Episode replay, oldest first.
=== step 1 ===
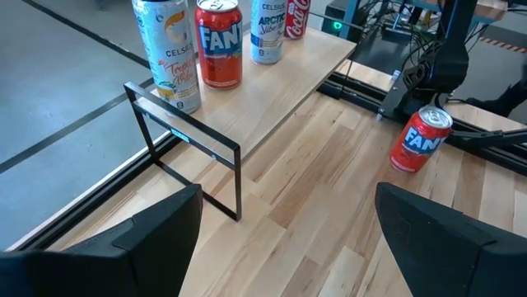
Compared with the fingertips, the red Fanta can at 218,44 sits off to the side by 3.0 inches left.
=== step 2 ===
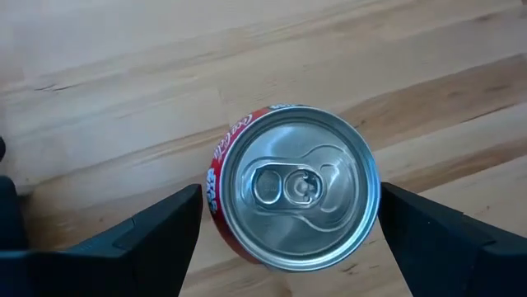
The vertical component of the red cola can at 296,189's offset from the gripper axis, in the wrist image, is 0.4 inches up.
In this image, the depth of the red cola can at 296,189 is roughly 3.8 inches.
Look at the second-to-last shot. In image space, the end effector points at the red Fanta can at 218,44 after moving up.
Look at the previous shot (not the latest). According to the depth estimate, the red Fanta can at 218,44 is 14.2 inches from the camera.
